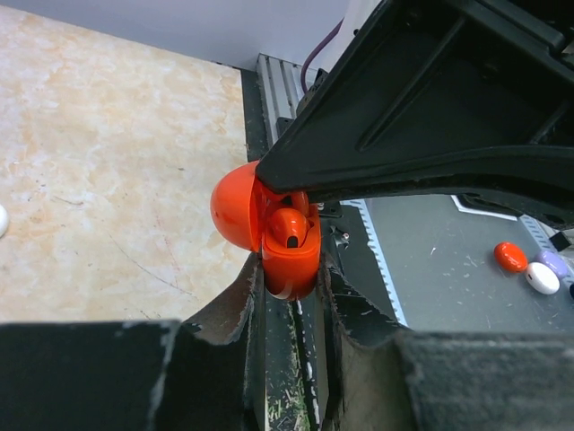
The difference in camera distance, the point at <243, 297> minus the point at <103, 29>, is -20.1 inches.
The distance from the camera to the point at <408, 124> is 4.5 inches.
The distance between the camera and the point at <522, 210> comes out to 5.5 inches.
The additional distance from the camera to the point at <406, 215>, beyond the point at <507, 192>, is 15.4 inches.
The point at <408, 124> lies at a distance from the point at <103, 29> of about 26.8 inches.
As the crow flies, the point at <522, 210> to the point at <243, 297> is 4.6 inches.
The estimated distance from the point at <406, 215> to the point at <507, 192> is 15.9 inches.
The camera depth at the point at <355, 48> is 4.4 inches.
